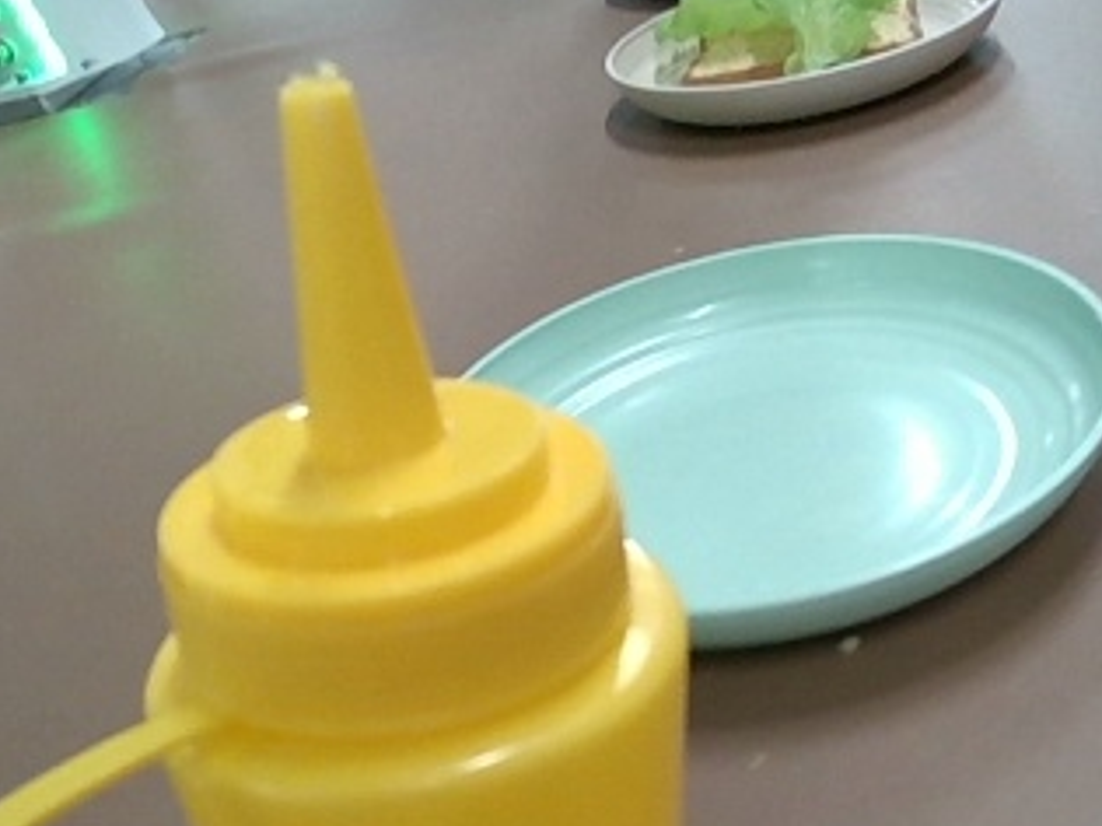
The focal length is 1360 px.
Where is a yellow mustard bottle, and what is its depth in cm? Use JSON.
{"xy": [421, 628], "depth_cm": 9.2}
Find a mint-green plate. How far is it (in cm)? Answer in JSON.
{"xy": [841, 418], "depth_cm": 39.4}
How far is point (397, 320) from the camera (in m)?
0.093
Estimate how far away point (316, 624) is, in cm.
9.1
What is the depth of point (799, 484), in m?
0.372
